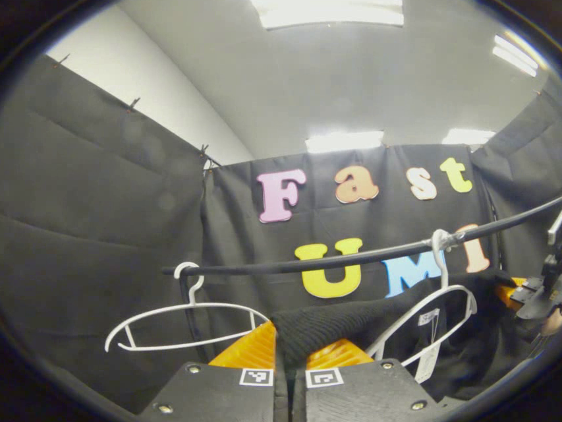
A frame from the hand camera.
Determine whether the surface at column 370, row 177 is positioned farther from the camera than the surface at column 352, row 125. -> no
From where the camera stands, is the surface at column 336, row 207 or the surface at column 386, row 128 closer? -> the surface at column 336, row 207
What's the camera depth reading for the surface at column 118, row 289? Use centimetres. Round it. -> 52 cm
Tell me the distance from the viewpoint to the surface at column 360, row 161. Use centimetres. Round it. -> 119 cm
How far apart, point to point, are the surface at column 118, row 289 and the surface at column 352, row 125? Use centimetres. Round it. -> 315 cm
